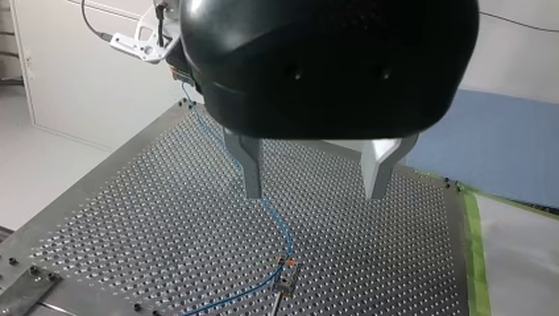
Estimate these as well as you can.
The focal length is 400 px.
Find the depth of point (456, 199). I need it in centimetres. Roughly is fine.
103
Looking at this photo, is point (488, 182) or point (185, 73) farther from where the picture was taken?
point (488, 182)
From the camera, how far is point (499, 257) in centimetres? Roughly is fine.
88
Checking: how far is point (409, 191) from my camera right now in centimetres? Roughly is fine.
101
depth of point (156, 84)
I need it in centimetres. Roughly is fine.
171
